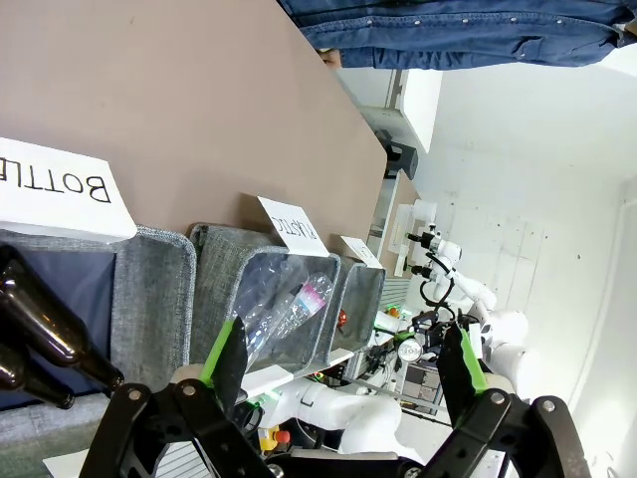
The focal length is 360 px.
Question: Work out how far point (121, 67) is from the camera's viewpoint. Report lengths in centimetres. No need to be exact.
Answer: 29 centimetres

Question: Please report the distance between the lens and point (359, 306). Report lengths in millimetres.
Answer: 966 millimetres

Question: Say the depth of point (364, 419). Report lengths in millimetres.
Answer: 809 millimetres

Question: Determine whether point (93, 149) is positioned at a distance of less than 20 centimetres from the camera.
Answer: no

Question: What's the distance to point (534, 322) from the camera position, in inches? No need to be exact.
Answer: 121 inches

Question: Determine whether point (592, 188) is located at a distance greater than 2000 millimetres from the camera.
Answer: yes

